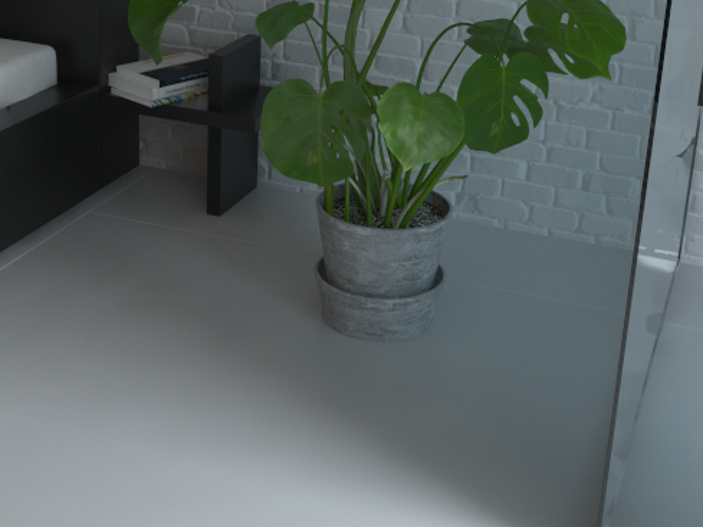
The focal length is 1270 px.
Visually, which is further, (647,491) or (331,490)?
(331,490)

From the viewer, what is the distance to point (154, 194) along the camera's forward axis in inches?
141

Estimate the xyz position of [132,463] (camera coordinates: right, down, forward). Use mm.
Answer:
(-396, 360, 2374)

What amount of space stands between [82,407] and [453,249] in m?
1.16

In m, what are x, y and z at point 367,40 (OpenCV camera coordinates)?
(0.04, -0.60, 3.40)

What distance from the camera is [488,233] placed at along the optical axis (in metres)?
3.44

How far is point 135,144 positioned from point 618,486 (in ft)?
6.66

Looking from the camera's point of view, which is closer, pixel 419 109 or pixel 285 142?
pixel 419 109

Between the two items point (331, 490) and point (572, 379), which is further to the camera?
point (572, 379)

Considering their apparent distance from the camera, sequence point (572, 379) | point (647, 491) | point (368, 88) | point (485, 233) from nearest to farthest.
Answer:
point (647, 491)
point (572, 379)
point (368, 88)
point (485, 233)

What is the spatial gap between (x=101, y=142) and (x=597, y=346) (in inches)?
57.3

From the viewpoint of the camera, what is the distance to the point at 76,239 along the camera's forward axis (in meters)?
3.28

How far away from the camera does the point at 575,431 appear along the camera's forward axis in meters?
2.54

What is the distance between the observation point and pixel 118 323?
2865 millimetres

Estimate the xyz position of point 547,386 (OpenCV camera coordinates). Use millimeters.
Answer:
(412, 258, 2694)

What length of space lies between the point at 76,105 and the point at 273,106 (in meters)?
1.03

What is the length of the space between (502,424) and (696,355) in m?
0.69

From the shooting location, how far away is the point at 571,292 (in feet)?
10.3

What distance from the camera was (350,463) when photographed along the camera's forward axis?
240 centimetres

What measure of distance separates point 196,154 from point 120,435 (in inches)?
55.7

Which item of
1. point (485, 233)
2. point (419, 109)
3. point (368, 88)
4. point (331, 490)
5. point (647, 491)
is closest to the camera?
point (647, 491)

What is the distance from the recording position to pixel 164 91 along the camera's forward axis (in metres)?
3.33

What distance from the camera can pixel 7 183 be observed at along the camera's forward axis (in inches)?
121
